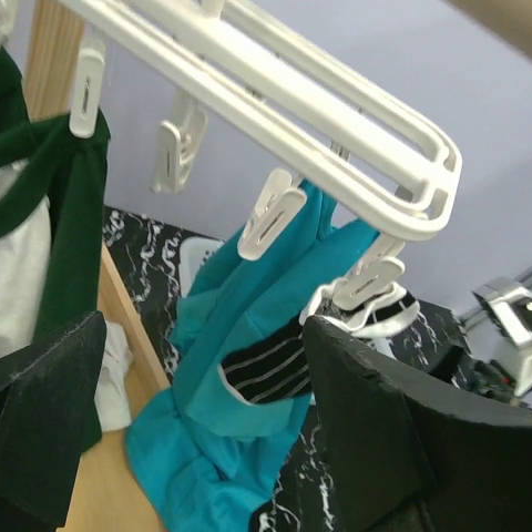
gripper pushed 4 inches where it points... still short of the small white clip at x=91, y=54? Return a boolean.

True

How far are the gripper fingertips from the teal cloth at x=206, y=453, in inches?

16.4

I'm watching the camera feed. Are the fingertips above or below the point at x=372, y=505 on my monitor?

Above

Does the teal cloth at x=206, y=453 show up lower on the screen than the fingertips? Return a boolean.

True

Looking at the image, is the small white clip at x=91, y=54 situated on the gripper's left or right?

left

